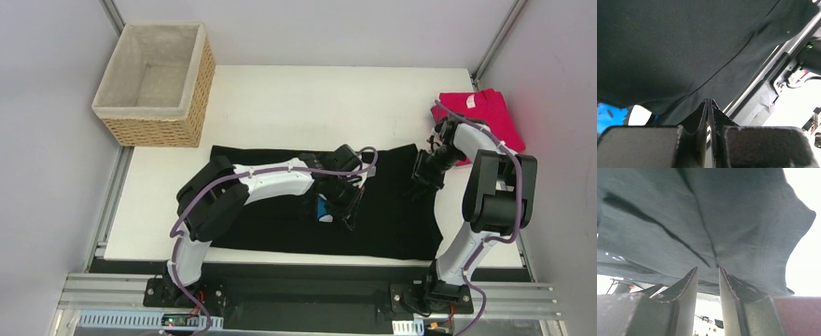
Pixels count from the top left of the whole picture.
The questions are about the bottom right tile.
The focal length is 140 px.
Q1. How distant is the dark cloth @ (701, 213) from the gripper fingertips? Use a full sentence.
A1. The straight-line distance between the gripper tips and the dark cloth @ (701, 213) is 2.5 in.

